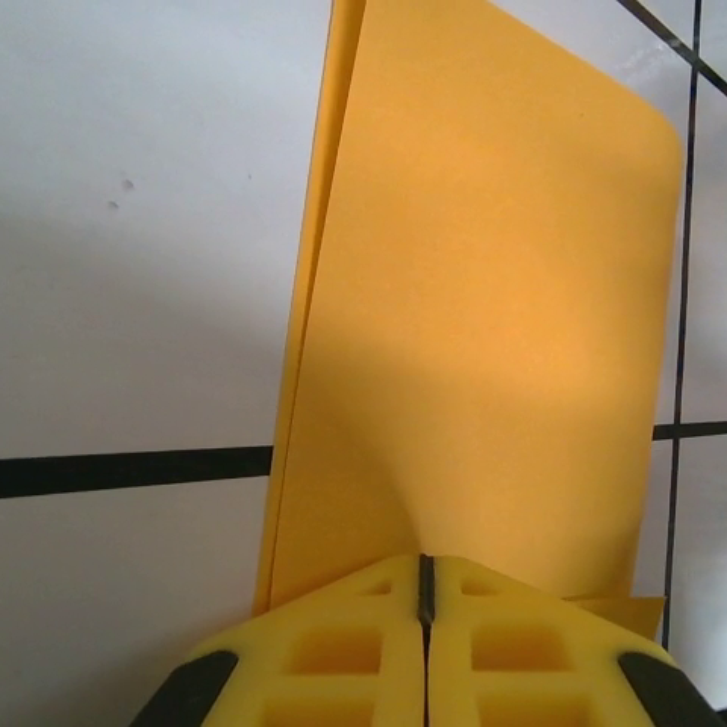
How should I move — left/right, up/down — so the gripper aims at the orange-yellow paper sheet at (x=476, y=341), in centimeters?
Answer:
Move 0.9 centimeters right and 2.9 centimeters up to align with the orange-yellow paper sheet at (x=476, y=341).
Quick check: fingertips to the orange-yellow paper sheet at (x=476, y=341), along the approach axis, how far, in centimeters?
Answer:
Something like 2.8 centimeters.
